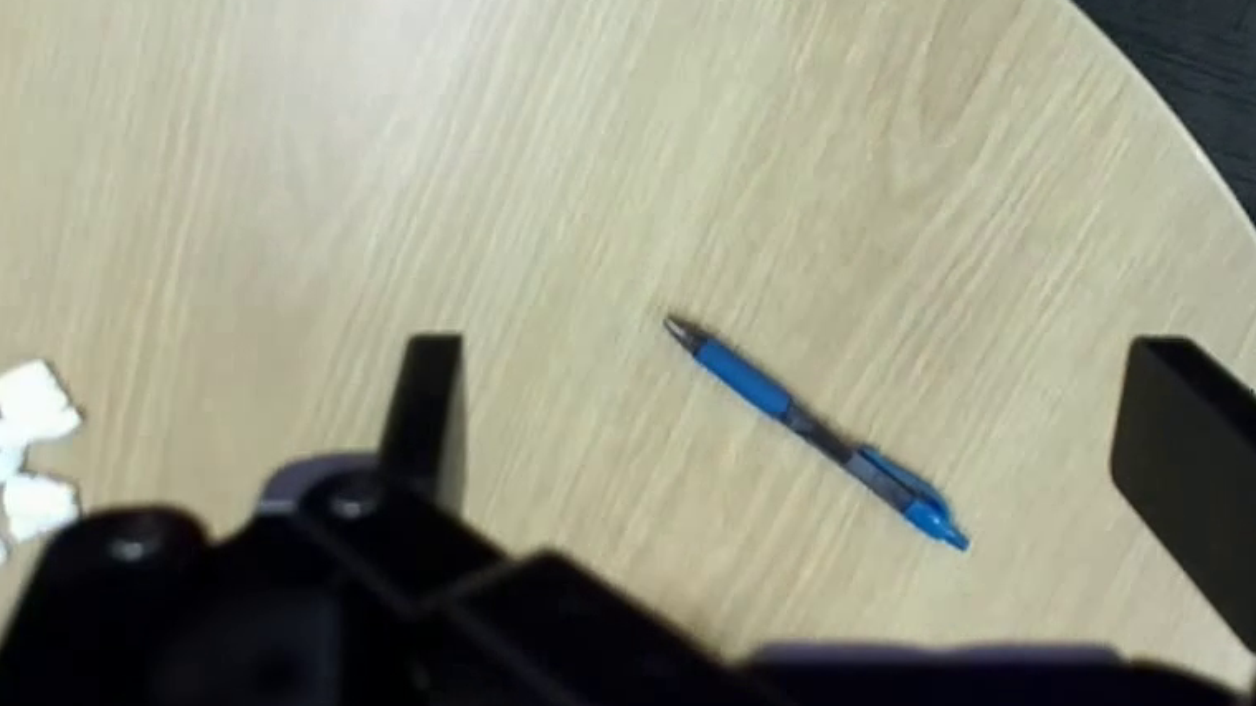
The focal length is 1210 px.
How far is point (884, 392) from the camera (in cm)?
44.8
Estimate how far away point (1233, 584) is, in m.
0.133
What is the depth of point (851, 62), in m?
0.413
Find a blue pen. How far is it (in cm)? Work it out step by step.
Position in the image: (813, 430)
Endpoints: (669, 316), (969, 541)
Size in the image = √((969 − 669)² + (541 − 316)²) = 375 px
Actual size ≈ 14.2 cm
Distance from the camera = focal length × actual size ÷ size in the image = 1210 × 14.2 ÷ 375 = 45.8 cm
